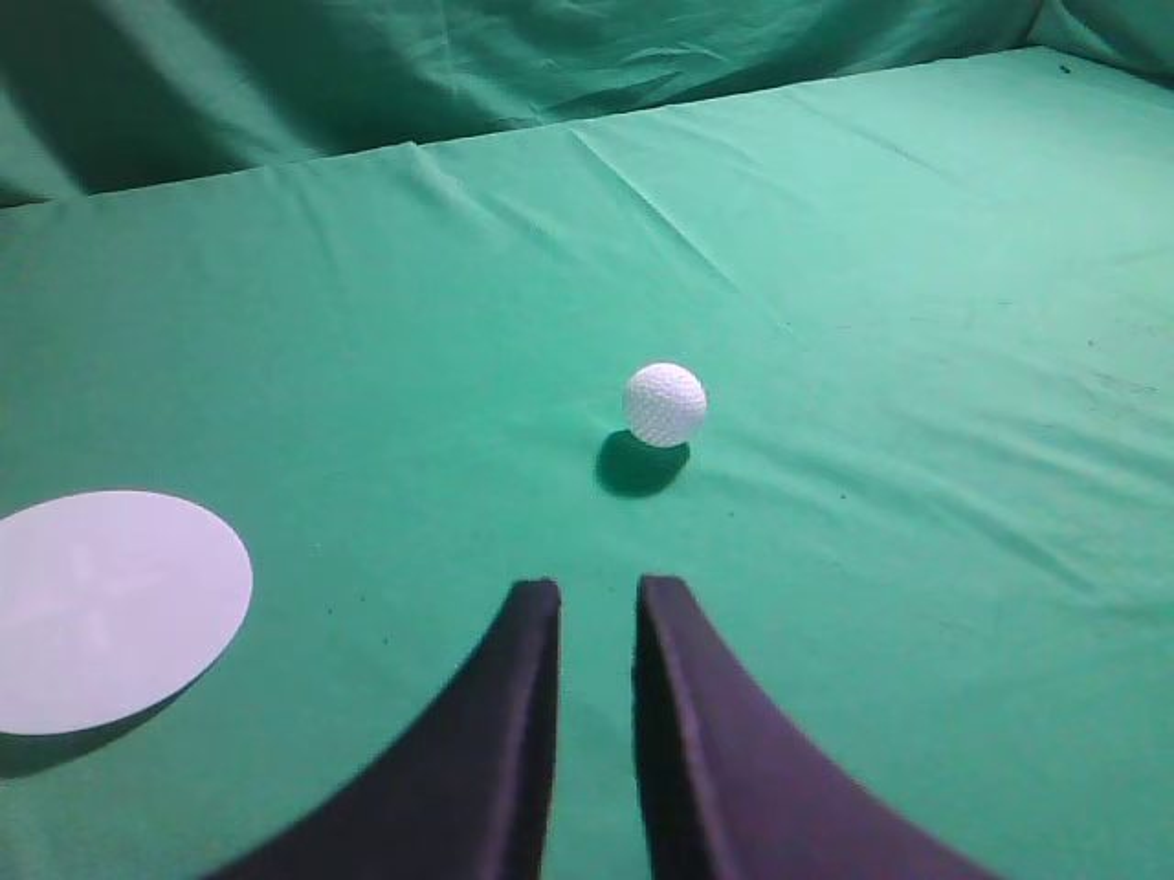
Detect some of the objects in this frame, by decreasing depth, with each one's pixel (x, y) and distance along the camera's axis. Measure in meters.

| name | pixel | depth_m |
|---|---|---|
| white golf ball | [664, 404] | 0.410 |
| white round plate | [112, 604] | 0.350 |

